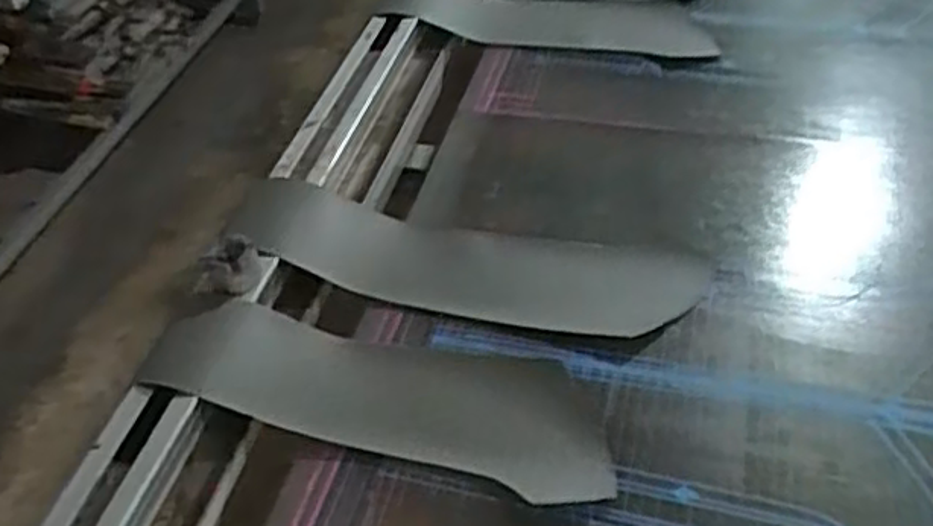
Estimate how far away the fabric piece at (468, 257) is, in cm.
74.1
